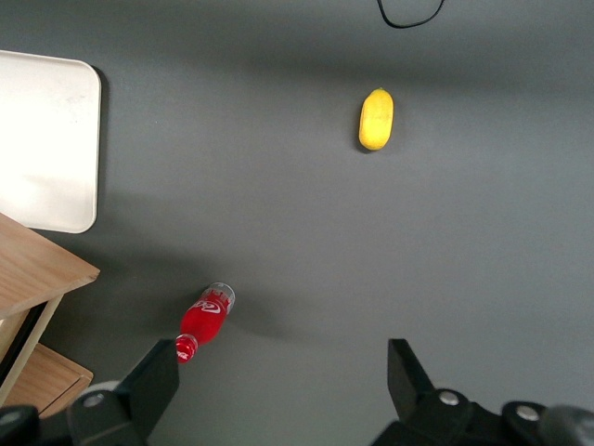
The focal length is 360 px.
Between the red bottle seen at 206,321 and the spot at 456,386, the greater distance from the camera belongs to the spot at 456,386.
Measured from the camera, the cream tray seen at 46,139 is 566 mm away.
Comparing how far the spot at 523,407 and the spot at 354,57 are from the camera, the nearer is the spot at 523,407.
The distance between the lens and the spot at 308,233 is 590 mm.
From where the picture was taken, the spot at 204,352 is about 621 mm away.
